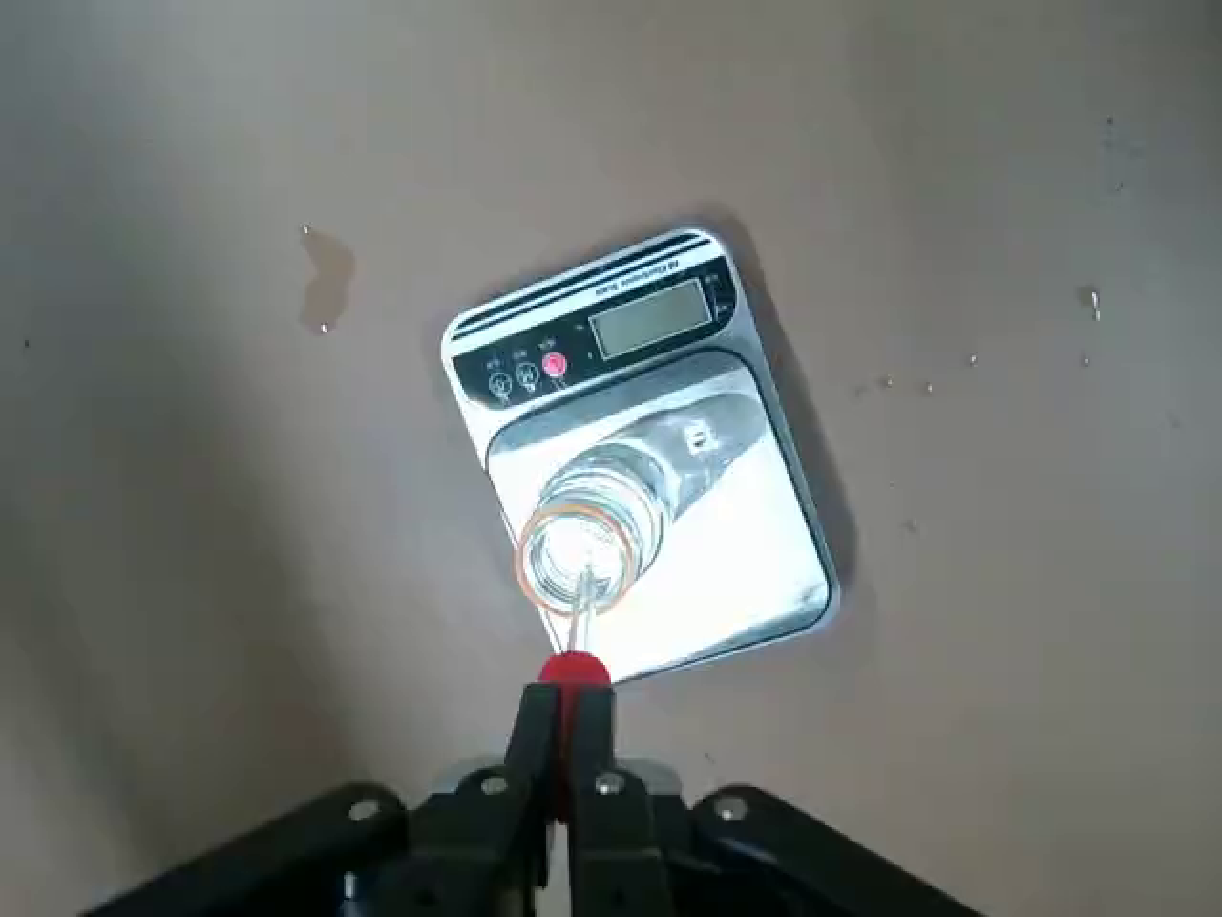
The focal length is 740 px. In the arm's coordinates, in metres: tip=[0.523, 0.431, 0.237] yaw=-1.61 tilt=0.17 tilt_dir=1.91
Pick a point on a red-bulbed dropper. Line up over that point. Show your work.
Red-bulbed dropper: pixel (573, 669)
Going straight down, the gripper lands at: (639, 557)
Error right in the picture ~ 0.000 m
Error up in the picture ~ 0.009 m (as if seen from straight overhead; perspective puts the point's pixel below the landing spot)
Picture right, in the arm's axes = (cos(yaw), sin(yaw)) = (cos(-1.61), sin(-1.61)) = (-0.039, -0.999)
Picture up, in the arm's axes = (-sin(yaw), cos(yaw)) = (0.999, -0.039)
Move = error right * picture right + error up * picture up = 0.000 * (-0.039, -0.999) + 0.009 * (0.999, -0.039) = (0.009, 0.000) m
Target = tip + move = (0.523, 0.431) + (0.009, 0.000) = (0.532, 0.431) m
Length of the move = sqrt(0.009**2 + 0.000**2) = 0.009 m
Lined up before the move (within 0.02 m)? 0.009 < 0.02, so yes
